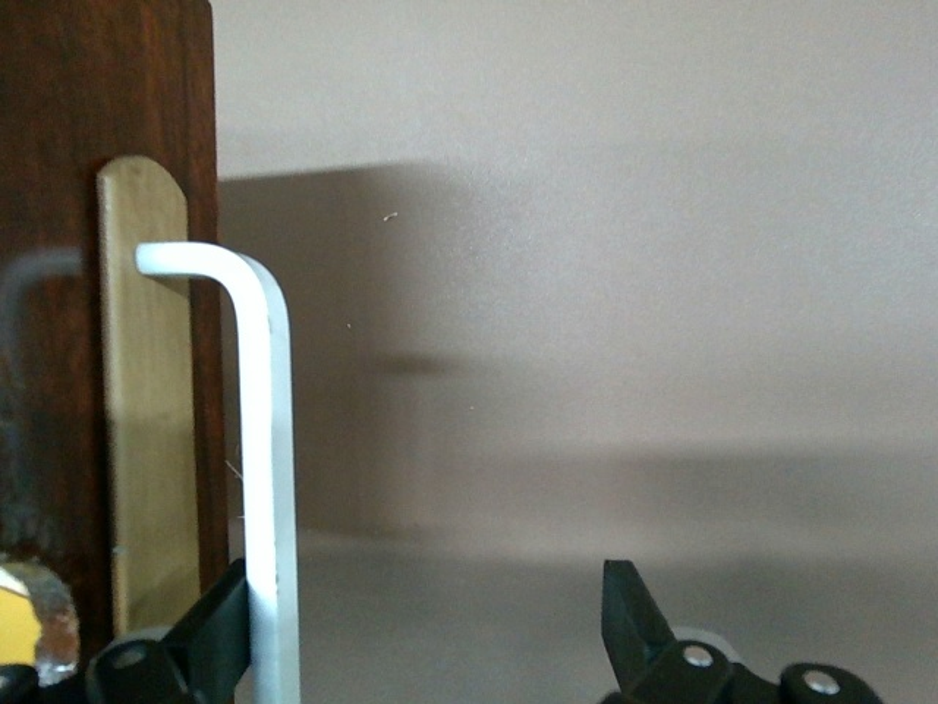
TCP lateral offset to the white handle at column 252, row 286 (m; count right as positive): -0.040
Tool tip up/down in camera frame to the white handle at column 252, row 286: up
